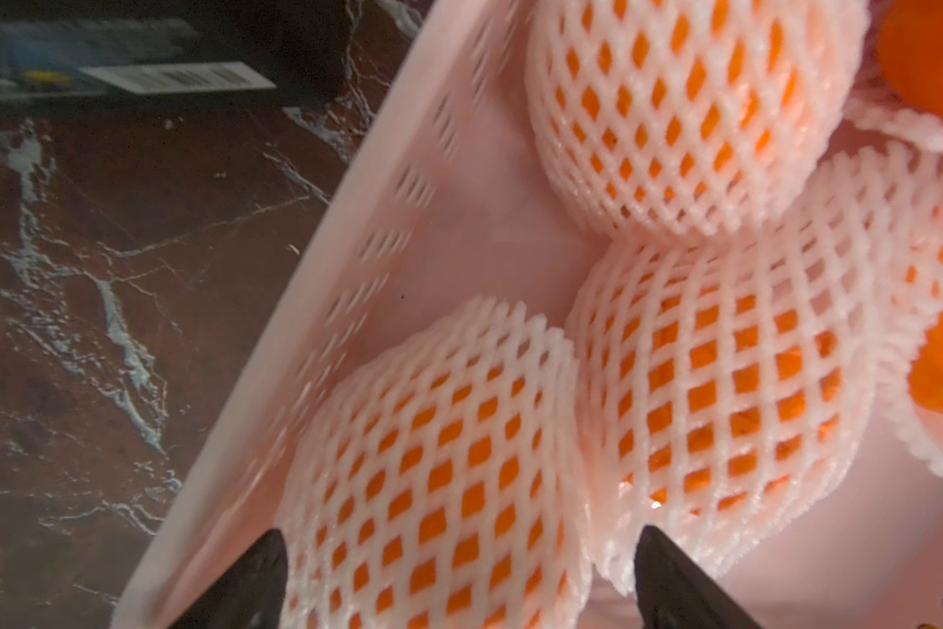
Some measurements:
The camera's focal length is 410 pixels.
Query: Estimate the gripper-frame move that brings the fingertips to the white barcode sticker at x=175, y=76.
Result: 7.3 cm to the left, then 9.0 cm up, then 5.9 cm forward
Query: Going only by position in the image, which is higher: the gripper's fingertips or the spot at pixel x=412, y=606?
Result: the gripper's fingertips
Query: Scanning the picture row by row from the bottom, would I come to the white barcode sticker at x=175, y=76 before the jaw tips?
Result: no
